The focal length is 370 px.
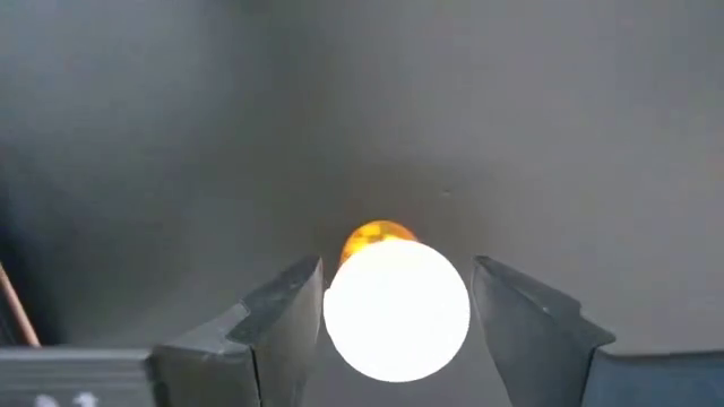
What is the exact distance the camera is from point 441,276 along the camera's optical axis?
0.115 metres

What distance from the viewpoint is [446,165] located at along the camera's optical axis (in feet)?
0.589

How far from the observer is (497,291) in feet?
0.285

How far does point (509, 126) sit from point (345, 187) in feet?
0.280

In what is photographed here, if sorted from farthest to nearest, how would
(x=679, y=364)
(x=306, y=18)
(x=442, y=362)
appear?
(x=306, y=18), (x=442, y=362), (x=679, y=364)

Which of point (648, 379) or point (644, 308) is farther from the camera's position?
point (644, 308)

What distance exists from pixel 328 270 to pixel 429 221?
56 mm

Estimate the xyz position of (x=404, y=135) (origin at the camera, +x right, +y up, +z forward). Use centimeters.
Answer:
(1.9, 3.5, 17.7)

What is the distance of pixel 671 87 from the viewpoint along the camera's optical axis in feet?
0.588

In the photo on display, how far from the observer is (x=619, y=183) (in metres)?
0.185

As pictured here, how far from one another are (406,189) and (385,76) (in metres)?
0.055

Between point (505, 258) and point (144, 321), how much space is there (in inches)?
7.31

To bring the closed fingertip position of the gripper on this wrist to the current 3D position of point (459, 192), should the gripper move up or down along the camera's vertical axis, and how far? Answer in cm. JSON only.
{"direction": "up", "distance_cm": 2.6}

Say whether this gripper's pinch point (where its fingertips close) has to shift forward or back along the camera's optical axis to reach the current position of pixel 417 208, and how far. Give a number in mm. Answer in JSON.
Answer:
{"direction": "forward", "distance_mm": 72}

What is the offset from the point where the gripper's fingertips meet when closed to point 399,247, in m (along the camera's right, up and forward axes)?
(0.001, 0.007, 0.005)

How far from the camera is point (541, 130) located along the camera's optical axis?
0.588 ft

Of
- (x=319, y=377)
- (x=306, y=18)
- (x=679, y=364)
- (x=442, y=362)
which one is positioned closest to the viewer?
(x=679, y=364)

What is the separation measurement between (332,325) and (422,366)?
0.032 meters

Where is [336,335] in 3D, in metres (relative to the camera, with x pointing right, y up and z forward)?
(-0.009, -0.040, 0.115)

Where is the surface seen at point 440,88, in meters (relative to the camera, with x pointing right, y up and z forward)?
(0.036, 0.056, 0.174)

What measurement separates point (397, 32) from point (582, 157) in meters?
0.110

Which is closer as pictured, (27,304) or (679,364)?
(679,364)

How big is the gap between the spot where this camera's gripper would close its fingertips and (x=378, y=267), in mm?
7

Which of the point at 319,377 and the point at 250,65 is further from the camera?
the point at 319,377

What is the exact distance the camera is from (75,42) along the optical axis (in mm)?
164

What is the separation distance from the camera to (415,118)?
6.92 inches

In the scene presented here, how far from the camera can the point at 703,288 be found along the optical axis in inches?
7.65
